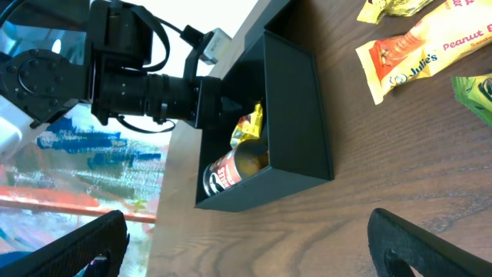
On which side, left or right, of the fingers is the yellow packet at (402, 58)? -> Right.
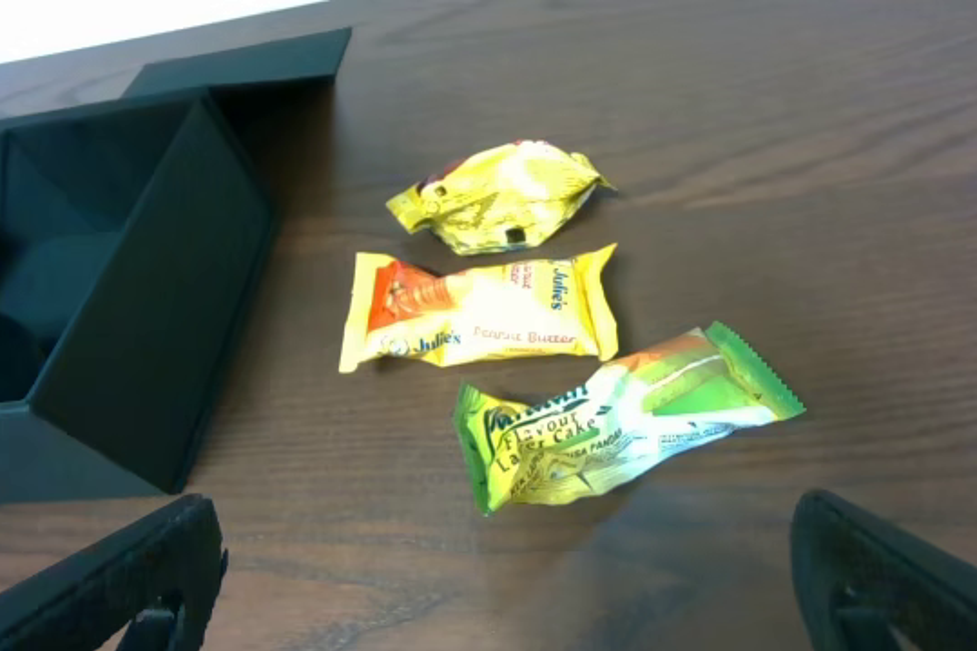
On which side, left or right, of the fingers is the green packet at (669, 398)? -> Right.
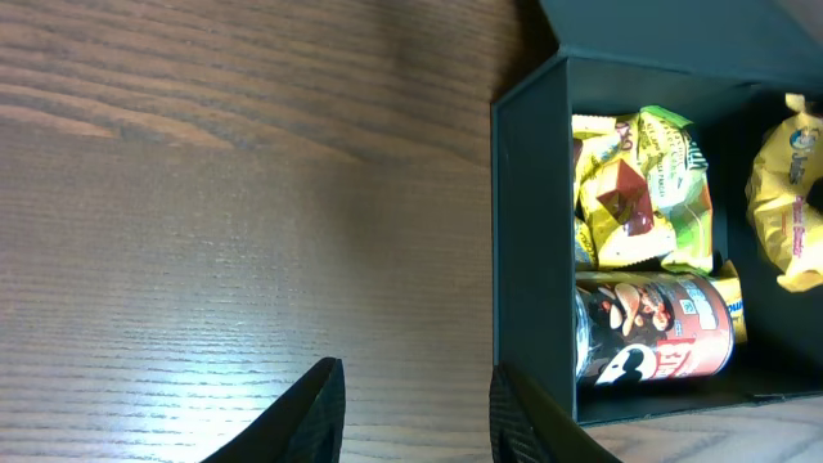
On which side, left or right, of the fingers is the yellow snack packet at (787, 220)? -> Right.
